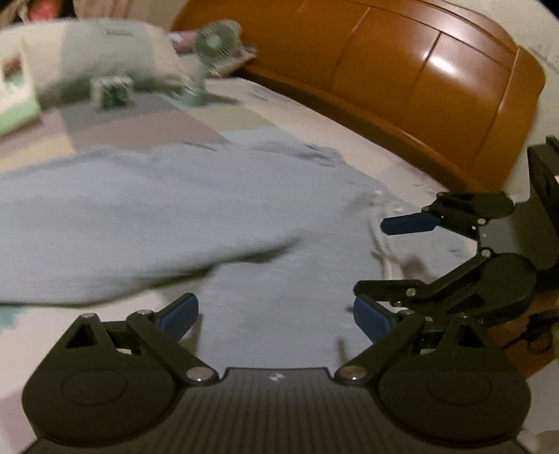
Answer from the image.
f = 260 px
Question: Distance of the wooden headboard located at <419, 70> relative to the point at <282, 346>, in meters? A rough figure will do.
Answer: My estimate is 0.81 m.

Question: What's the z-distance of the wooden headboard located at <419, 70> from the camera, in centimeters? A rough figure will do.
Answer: 57 cm.

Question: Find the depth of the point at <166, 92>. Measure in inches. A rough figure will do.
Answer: Approximately 21 in.

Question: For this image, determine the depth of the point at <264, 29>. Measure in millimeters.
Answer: Somewhere near 806 mm.

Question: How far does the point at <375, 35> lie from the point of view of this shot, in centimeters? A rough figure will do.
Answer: Somewhere near 60 cm.

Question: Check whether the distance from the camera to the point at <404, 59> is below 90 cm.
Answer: Yes.

